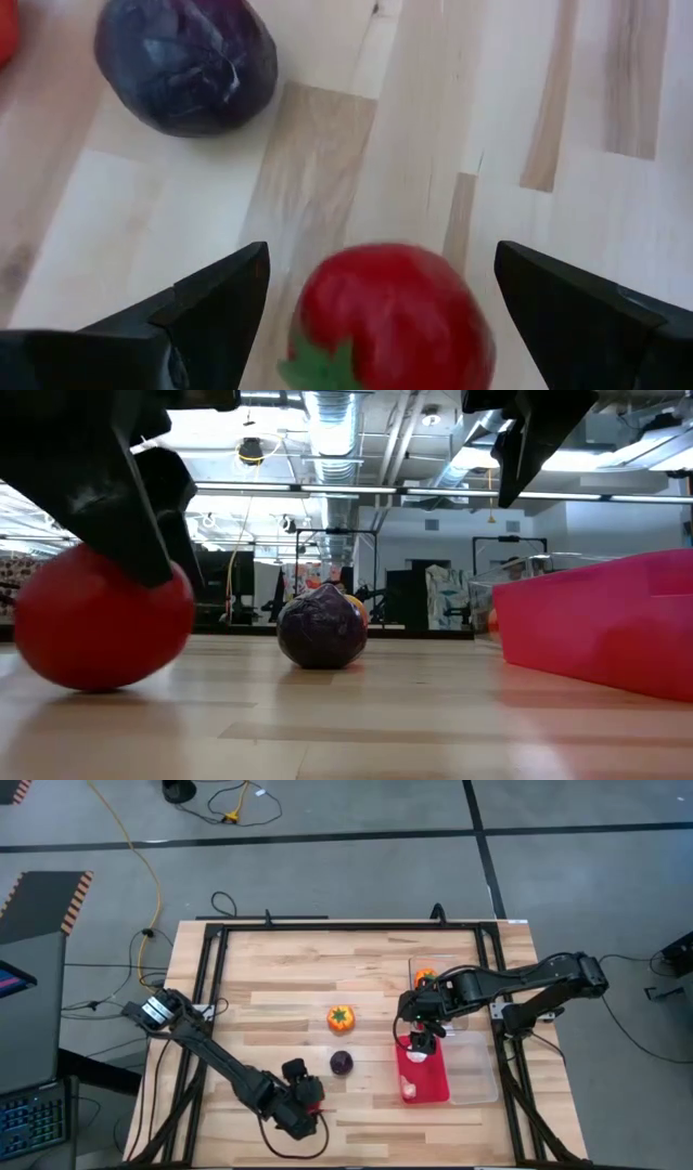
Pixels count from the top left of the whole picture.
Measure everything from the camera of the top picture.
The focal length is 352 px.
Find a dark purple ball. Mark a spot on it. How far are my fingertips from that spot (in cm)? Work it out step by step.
Where the fingertips would meet: at (381, 259), depth ≈ 11.0 cm
Dark purple ball: at (185, 66), depth ≈ 12.2 cm
Forward = object depth − fingertip depth = 12.2 − 11.0 = 1.2 cm
Right of the fingertips ≈ -6.8 cm
Down from the fingertips ≈ -6.6 cm
Straight-line distance = √(forward² + right² + down²) = √(1.2² + (-6.8)² + (-6.6)²) = 9.6 cm
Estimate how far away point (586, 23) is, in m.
0.173
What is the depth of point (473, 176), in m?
0.161
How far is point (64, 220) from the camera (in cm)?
16.1
